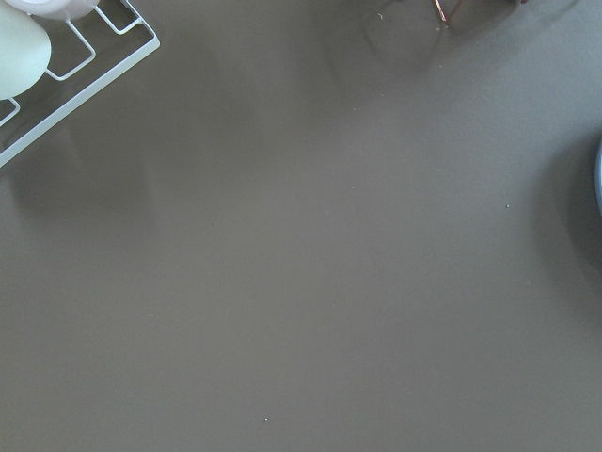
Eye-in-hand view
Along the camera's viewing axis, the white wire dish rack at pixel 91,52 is 41.9 centimetres out.
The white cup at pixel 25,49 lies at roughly 30.6 centimetres from the camera.
